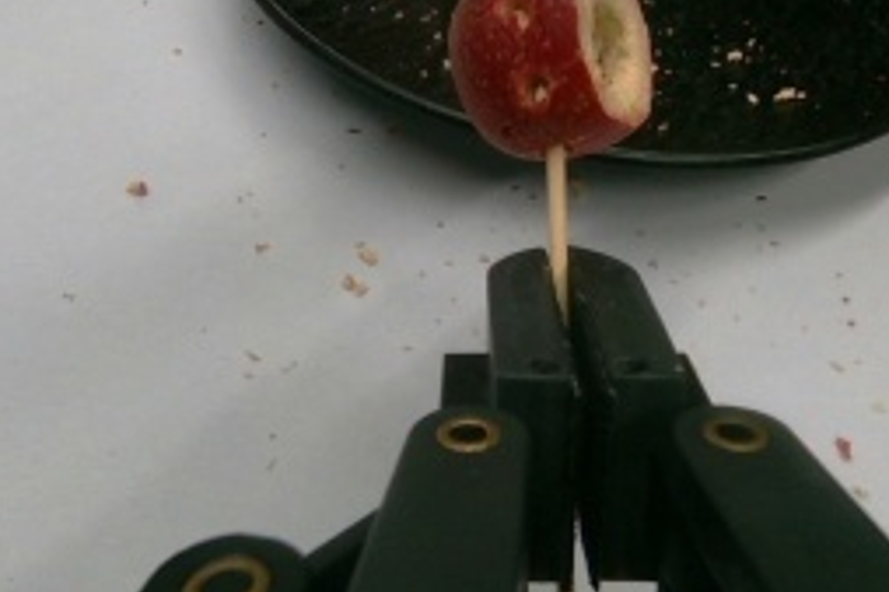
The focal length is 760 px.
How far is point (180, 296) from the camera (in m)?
0.152
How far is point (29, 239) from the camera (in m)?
0.157
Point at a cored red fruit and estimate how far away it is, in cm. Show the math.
Position in the image: (551, 36)
Edges: (449, 45), (649, 45)
Apparent size = 649 - 449 = 200 px
True size ≈ 2.4 cm
Distance = focal length * true size / apparent size = 760 * 2.4 / 200 = 9.1 cm
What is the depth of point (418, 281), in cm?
15.9
